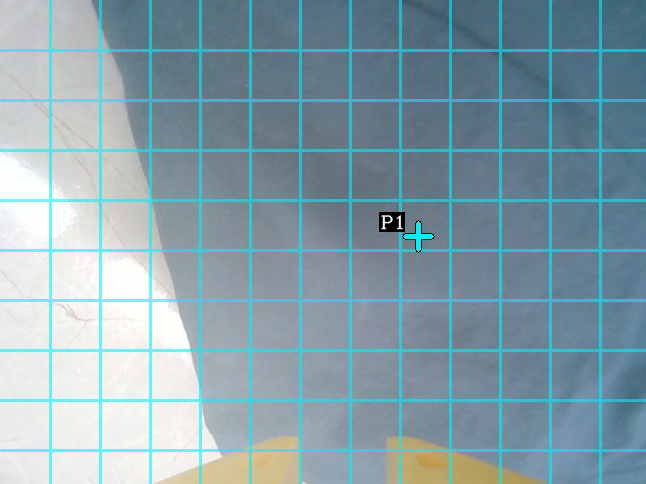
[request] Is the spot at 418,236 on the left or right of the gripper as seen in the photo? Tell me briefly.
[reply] The spot at 418,236? right.
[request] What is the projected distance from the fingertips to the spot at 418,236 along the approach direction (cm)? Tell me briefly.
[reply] About 4.8 cm, forward only.
